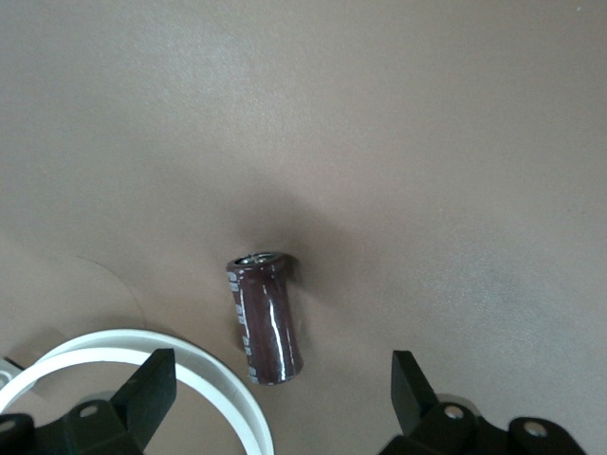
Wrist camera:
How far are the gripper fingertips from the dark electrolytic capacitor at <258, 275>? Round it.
2 in

